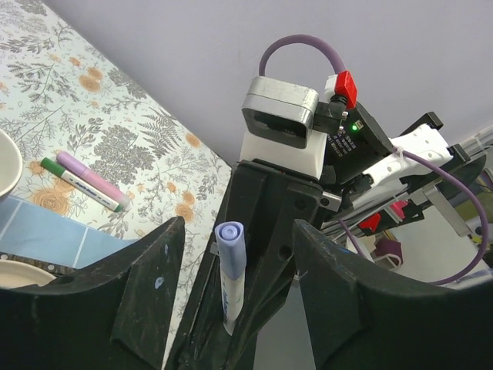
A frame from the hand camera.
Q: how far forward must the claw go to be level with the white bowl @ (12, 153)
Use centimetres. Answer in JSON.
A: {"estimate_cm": 14.3}
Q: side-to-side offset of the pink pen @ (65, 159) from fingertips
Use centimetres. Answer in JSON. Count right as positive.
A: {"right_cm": -24.4}
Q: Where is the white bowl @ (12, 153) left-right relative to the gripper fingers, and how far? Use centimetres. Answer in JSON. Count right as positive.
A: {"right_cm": -23.7}
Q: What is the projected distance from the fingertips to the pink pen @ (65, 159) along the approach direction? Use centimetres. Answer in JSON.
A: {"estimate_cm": 21.4}
